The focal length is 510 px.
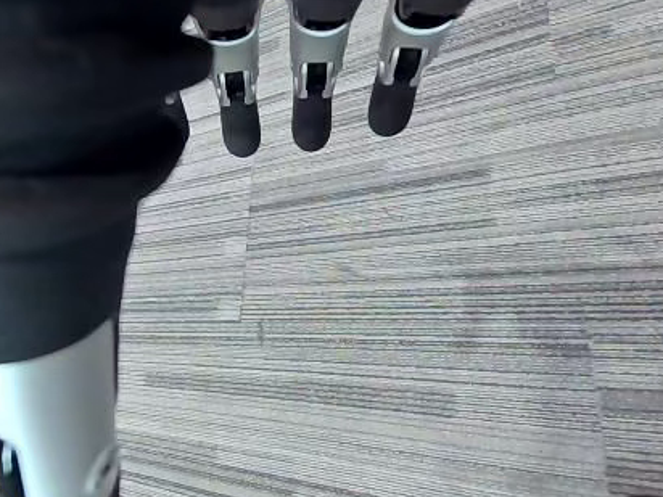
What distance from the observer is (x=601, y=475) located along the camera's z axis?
0.561 metres

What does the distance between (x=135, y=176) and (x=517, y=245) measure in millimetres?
620

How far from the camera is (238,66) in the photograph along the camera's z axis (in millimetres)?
160

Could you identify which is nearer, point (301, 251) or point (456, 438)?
point (456, 438)

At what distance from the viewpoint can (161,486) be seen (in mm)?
772

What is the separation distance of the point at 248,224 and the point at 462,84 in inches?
14.48

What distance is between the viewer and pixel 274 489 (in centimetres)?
69.1

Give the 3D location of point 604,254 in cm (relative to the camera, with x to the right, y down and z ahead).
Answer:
(27.9, 0.5, 59.9)

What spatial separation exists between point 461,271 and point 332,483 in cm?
30.9

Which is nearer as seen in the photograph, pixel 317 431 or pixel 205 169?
pixel 317 431

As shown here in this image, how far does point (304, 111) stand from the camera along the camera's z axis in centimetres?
19.4

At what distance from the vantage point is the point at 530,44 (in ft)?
2.237

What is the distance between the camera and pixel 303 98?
0.189 m

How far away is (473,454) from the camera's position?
23.93 inches

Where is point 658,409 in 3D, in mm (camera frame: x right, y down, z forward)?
(303, 151, 554)

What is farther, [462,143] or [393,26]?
[462,143]

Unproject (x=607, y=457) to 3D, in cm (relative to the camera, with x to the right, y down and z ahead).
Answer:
(26.2, 20.2, 56.2)

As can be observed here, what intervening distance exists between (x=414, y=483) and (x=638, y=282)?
1.050 feet

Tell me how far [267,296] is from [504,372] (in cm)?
32.6

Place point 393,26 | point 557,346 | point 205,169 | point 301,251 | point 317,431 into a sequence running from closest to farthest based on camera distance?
point 393,26, point 557,346, point 317,431, point 301,251, point 205,169

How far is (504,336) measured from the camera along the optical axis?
62.0 cm

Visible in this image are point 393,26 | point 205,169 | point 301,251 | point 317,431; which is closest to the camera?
point 393,26

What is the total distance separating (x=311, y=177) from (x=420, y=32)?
64.8cm
